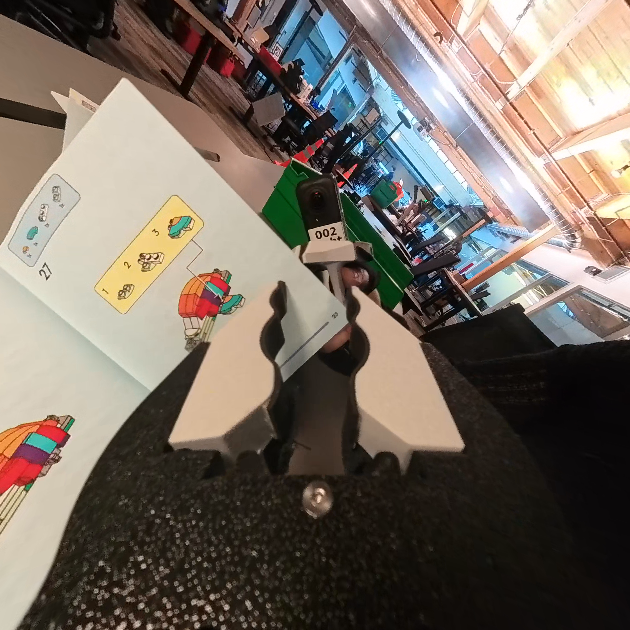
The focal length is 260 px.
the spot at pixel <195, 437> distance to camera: 64 millimeters
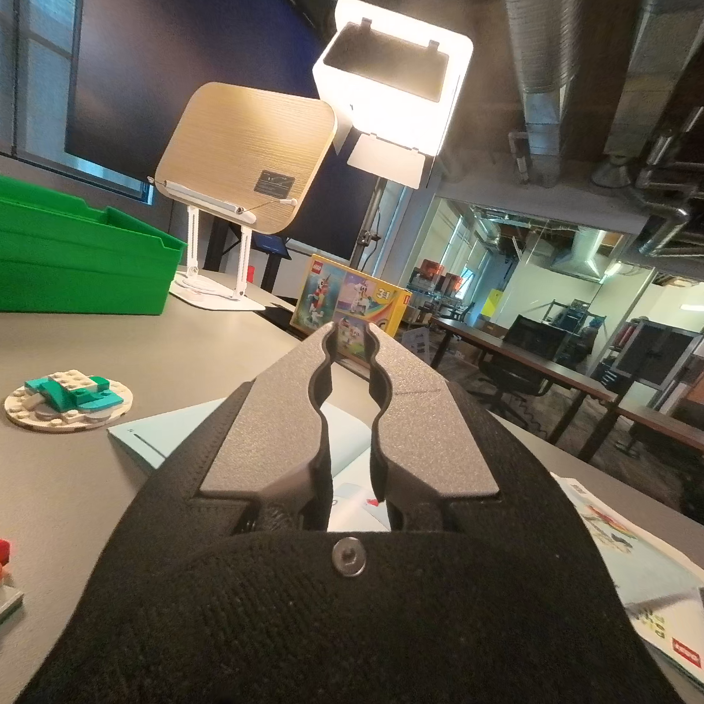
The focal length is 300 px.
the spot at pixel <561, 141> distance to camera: 3154 millimeters
